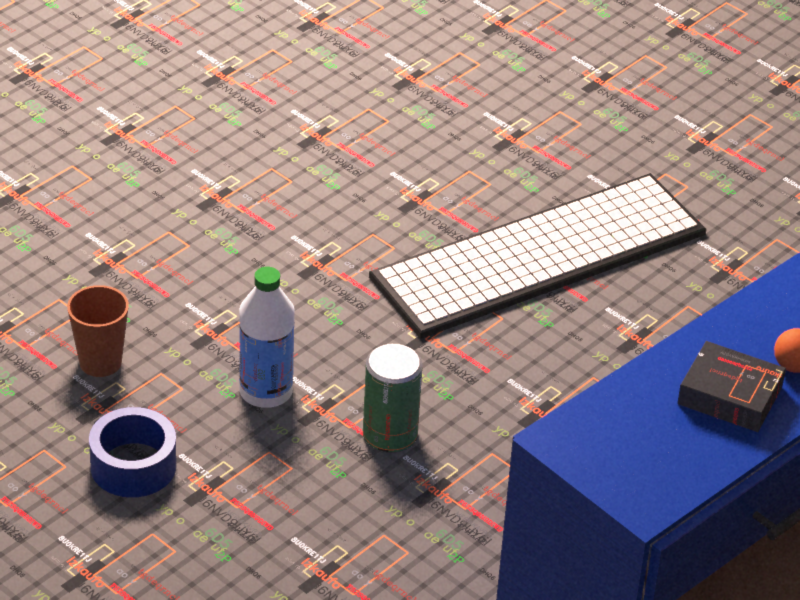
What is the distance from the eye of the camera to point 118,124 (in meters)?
3.513

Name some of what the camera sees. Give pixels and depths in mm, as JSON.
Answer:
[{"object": "can", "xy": [392, 398], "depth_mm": 3006}, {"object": "bottle", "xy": [266, 342], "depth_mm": 3048}]

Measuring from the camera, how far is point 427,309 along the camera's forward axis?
324.2 centimetres

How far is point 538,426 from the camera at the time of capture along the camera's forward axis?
2.628 metres

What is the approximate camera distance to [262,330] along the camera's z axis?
3035 millimetres

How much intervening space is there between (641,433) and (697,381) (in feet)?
0.266

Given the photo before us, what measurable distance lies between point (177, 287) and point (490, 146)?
0.507 m

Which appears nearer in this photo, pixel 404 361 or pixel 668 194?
pixel 404 361

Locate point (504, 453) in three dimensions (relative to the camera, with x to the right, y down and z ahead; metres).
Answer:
(0.124, 0.183, 3.079)

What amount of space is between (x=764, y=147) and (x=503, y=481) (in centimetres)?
74.9

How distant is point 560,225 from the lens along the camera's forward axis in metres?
3.369

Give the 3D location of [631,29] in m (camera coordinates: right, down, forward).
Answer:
(0.333, -0.389, 3.726)

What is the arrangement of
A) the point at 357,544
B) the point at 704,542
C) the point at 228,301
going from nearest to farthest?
the point at 704,542 → the point at 357,544 → the point at 228,301

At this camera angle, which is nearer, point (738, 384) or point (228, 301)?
point (738, 384)

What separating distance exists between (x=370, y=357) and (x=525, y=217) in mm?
453

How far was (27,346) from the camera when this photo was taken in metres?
3.181

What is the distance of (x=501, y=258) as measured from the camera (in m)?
3.318

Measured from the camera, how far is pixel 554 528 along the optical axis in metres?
2.626
